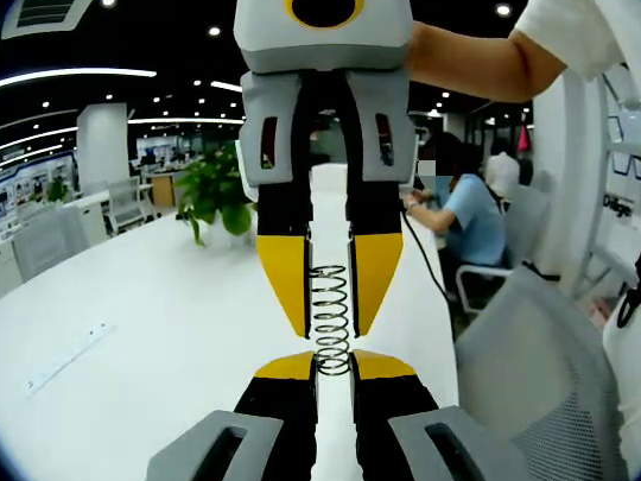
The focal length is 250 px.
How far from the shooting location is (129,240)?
773mm

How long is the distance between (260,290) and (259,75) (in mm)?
453

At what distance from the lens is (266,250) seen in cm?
10.6

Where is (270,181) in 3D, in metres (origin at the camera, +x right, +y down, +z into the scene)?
(-0.022, -0.026, 0.108)

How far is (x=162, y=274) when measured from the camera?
0.548 m

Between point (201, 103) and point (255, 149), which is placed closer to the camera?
point (255, 149)

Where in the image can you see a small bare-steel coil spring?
(331, 316)

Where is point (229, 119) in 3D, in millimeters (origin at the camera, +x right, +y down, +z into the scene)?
(-2266, -2972, 5418)

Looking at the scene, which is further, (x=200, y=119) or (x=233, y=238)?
(x=200, y=119)

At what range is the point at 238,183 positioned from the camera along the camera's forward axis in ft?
1.918

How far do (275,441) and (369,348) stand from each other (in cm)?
33.4

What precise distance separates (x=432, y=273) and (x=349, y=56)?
0.547m

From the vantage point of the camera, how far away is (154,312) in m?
0.406

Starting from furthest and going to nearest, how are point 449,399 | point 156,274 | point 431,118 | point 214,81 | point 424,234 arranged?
point 431,118
point 214,81
point 424,234
point 156,274
point 449,399

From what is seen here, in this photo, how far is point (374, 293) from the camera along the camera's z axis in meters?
0.103

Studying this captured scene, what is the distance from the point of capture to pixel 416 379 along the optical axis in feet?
0.244

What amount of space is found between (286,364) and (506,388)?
0.288 meters

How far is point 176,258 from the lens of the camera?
64.4 cm
